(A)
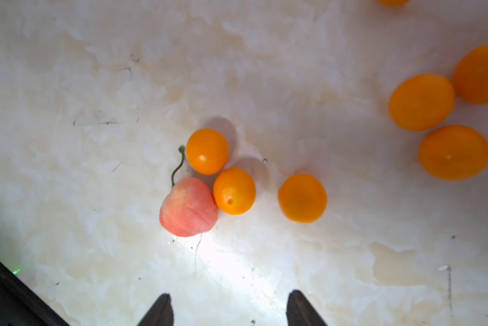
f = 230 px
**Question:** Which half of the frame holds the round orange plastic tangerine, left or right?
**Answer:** right

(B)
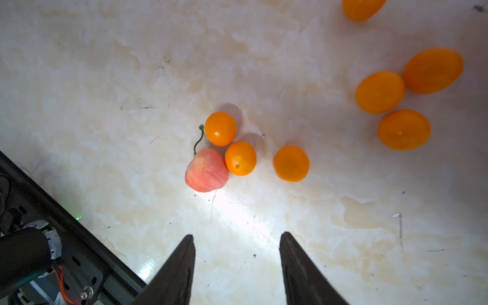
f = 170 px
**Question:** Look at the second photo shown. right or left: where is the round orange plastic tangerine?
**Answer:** right

